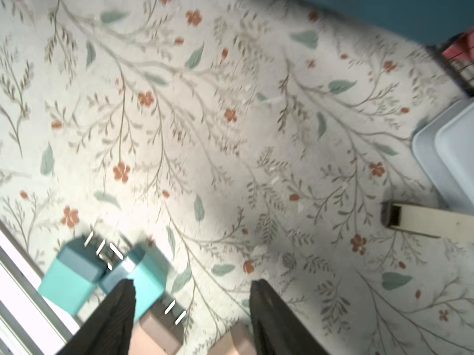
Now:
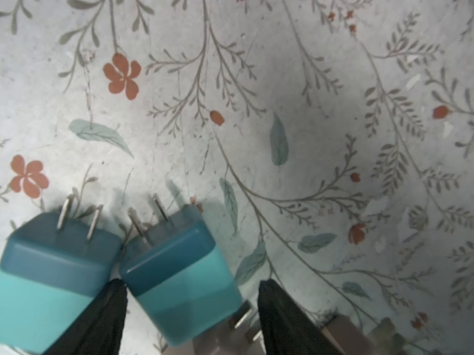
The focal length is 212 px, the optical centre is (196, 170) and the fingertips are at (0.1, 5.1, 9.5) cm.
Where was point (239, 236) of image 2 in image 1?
[176, 260]
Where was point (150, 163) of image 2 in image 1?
[130, 215]
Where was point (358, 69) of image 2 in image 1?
[242, 173]
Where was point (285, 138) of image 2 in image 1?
[202, 206]
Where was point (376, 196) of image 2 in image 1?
[259, 244]
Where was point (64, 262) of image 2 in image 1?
[86, 263]
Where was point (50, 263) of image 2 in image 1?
[80, 262]
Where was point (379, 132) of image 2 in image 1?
[257, 206]
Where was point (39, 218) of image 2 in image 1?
[72, 239]
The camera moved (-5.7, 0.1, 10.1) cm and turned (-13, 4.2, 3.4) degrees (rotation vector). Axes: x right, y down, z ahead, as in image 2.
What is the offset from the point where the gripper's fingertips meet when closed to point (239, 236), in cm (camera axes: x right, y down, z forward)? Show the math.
Same point in image 1: (176, 260)
Lens distortion: small
With the camera's turn undone = (176, 260) rotated by (13, -4.2, -3.4) degrees = (166, 209)
Parallax in x = 166 − 239 = -73 px
Pixels from centre = 166 − 196 = -30 px
Depth = (focal length × move right − pixels from centre × move ahead) ÷ parallax = (212 × (-5.7) − (-30) × 10.1) ÷ (-73) = (-1208.4 − (-303)) ÷ (-73) = -905.4 ÷ (-73) = 12.4 cm
Right of the camera ≈ 2.5 cm
Down from the camera ≈ 3.6 cm
From the fingertips = (right, down, depth) − fingertips = (2.5, 3.6, 12.4) − (0.1, 5.1, 9.5) = (2.4, -1.5, 2.9) cm
Would closing now pinch that exact spot? no
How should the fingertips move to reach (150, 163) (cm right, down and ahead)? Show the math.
Same point in image 1: (130, 215)
Lens distortion: small, but non-square pixels can throw off triangulation
Depth by eye ≈ 10.6 cm
Right of the camera = (x − centre x) × depth ÷ focal length = (150 − 196) × 10.6 ÷ 212 = -2.3 cm
Down from the camera = (y − centre y) × depth ÷ focal length = (163 − 170) × 10.6 ÷ 212 = -0.4 cm
From the fingertips = (right, down, depth) − fingertips = (-2.3, -0.4, 10.6) − (0.1, 5.1, 9.5) = (-2.4, -5.5, 1.1) cm
Would closing now pinch that exact spot? no
